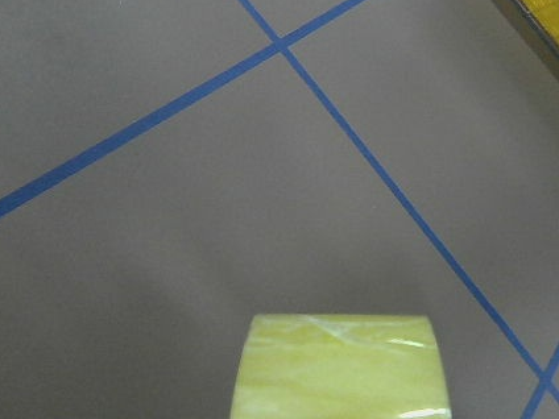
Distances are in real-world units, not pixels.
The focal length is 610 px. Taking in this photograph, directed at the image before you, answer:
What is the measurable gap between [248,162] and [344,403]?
35.5 cm

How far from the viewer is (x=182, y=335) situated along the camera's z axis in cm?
42.1

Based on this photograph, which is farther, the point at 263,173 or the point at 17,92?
the point at 263,173

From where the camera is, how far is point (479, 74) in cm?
69.5

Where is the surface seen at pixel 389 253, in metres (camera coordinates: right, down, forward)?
(0.096, 0.039, 0.537)

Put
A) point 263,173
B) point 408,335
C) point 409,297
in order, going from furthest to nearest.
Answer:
point 409,297 → point 263,173 → point 408,335

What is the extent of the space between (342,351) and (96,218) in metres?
0.290

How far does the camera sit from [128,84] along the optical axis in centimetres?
46.5

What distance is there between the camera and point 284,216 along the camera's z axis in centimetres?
49.4

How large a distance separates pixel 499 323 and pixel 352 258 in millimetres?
168

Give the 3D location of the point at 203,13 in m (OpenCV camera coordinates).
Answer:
(-0.066, -0.170, 0.525)

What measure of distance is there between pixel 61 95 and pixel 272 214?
0.181 metres

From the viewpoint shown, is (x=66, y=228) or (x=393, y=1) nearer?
(x=66, y=228)

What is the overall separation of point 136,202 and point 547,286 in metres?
0.430

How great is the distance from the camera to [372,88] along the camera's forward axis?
1.963 ft

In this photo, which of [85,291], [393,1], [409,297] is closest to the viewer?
[85,291]

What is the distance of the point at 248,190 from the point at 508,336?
0.941ft

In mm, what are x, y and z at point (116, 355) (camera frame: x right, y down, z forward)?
(-103, 92, 395)

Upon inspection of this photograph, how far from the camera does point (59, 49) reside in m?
0.446

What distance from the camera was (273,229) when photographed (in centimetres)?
48.5

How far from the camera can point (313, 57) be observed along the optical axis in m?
0.572

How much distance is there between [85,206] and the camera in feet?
1.366

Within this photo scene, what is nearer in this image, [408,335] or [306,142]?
[408,335]
